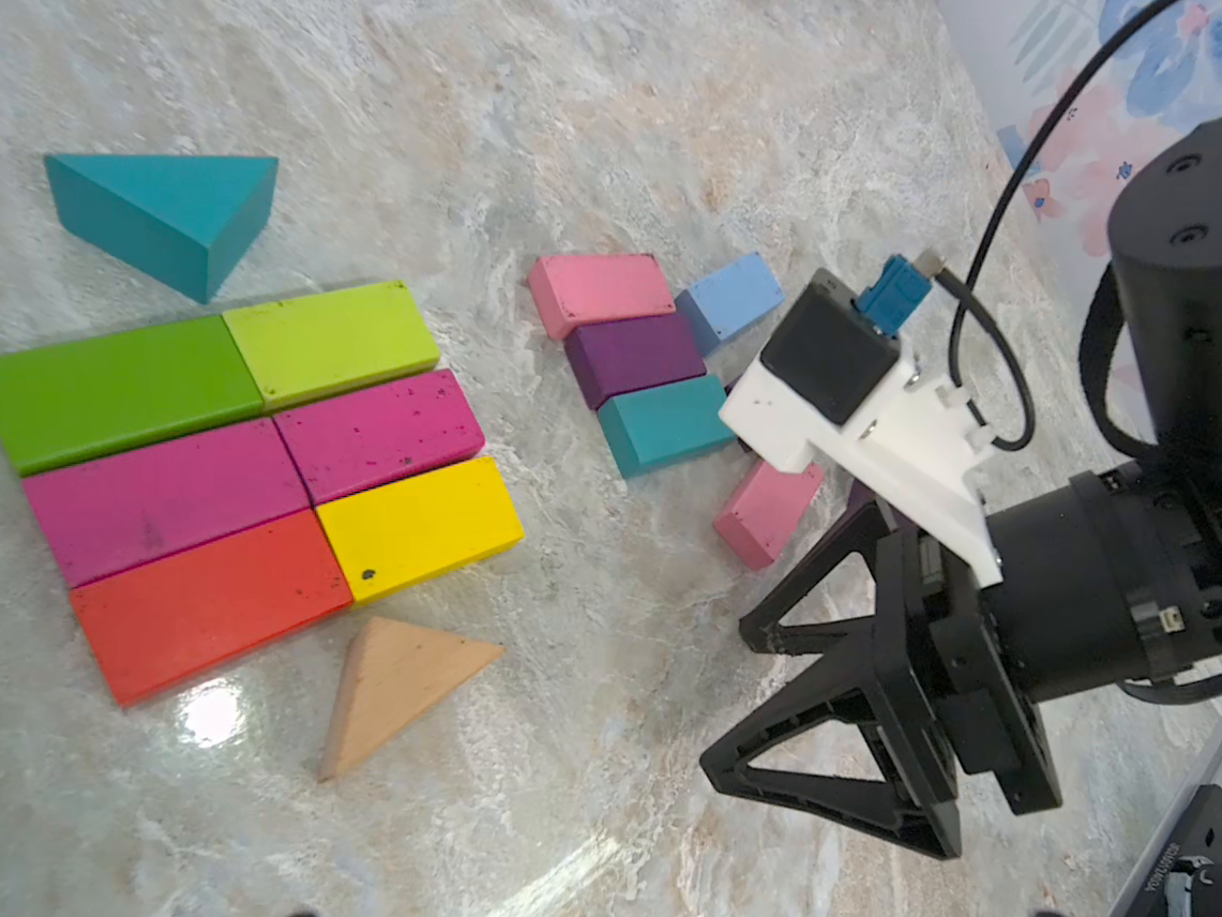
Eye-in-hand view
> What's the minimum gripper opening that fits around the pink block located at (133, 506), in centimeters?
That'd be about 2.8 cm.
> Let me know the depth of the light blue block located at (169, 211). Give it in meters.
Close to 0.203 m.
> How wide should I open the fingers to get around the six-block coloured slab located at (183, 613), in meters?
Something like 0.029 m.
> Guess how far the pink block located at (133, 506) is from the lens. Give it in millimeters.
The depth is 191 mm.
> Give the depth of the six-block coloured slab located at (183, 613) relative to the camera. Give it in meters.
The six-block coloured slab located at (183, 613) sits about 0.190 m away.
